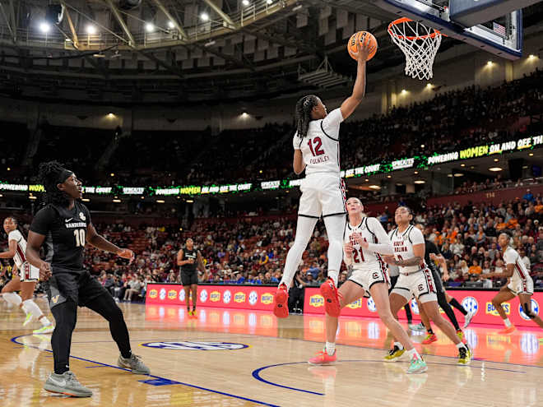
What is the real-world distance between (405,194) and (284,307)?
23932 millimetres

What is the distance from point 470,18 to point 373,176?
2327 cm

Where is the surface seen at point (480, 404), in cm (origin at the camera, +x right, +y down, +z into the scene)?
(159, 154, 430)

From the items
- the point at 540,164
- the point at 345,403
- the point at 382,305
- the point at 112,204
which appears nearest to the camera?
the point at 345,403

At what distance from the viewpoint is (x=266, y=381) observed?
514 centimetres

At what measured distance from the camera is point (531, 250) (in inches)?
688

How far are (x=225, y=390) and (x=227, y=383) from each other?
1.04ft

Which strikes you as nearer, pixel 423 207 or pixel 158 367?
pixel 158 367

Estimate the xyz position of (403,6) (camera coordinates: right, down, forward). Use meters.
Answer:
(1.42, -2.12, 6.04)

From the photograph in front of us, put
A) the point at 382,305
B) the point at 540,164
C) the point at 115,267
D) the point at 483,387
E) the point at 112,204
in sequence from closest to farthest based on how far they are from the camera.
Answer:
the point at 483,387 → the point at 382,305 → the point at 540,164 → the point at 115,267 → the point at 112,204

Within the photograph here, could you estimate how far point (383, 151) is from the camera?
29922 mm

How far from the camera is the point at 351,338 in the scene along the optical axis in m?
10.0

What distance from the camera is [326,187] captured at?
5641 mm

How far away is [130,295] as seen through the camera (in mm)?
26125

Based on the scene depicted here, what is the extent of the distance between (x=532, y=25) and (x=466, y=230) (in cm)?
1277

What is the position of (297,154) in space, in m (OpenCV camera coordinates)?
(0.28, -0.52, 6.02)

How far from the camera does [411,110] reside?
3117cm

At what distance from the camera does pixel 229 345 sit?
27.2 ft

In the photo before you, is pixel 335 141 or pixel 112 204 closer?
pixel 335 141

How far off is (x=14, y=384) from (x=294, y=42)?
26.5 m

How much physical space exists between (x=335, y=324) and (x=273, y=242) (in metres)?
24.3

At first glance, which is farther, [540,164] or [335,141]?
[540,164]

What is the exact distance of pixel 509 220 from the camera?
66.9 feet
